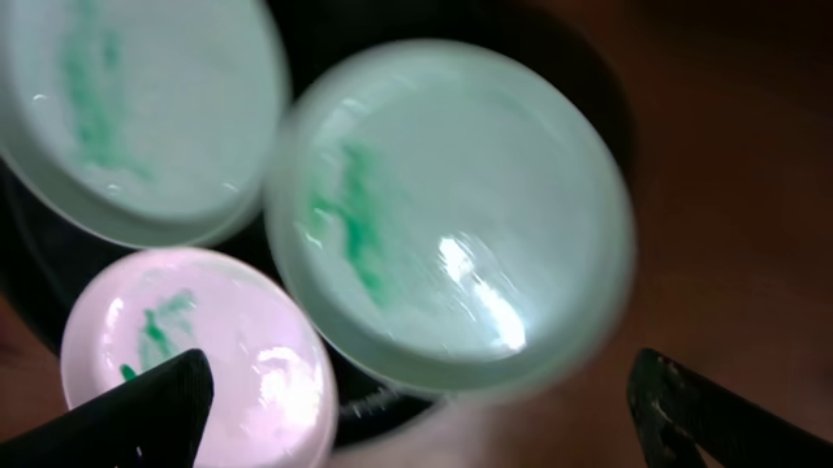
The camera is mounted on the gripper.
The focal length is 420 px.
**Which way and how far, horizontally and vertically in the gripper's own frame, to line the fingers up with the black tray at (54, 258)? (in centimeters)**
24.9 cm to the left / 6.5 cm down

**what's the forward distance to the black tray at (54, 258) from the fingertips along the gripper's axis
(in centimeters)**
18.2 cm

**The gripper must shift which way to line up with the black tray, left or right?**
left

